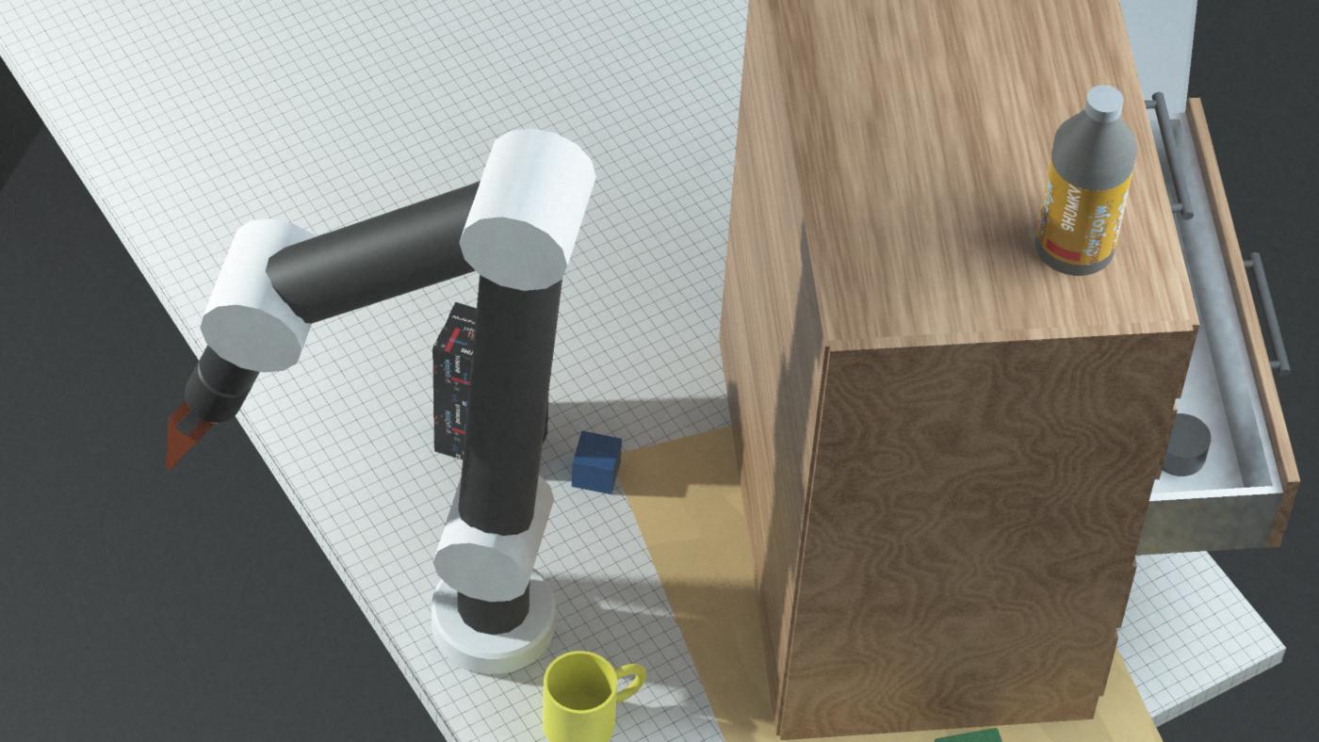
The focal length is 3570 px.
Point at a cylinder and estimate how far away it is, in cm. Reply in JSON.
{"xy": [1187, 446], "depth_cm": 336.3}
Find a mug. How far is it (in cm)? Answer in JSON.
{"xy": [584, 697], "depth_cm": 350.1}
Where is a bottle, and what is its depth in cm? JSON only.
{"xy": [1086, 186], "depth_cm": 296.3}
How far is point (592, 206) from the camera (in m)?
3.89
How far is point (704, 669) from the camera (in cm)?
353.1
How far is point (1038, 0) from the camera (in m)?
3.25
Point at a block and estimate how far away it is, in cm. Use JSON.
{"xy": [596, 462], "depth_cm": 362.7}
